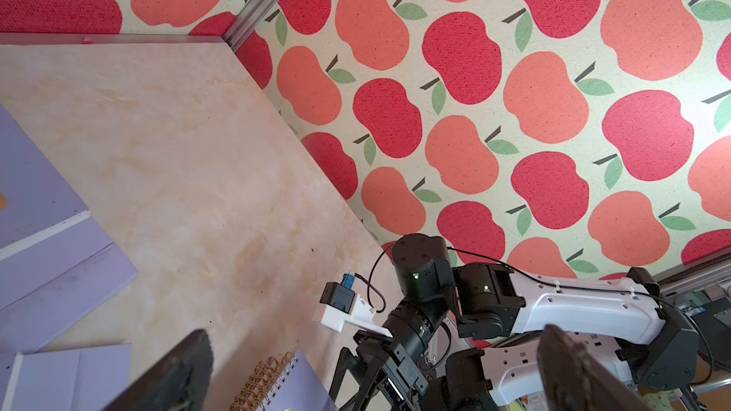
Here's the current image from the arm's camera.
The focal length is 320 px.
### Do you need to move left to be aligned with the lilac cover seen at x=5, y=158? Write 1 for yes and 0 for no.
1

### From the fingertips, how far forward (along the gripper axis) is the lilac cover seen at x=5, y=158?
198 mm

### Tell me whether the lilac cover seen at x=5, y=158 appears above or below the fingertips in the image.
above

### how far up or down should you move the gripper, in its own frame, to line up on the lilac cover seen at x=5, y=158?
down by 43 mm

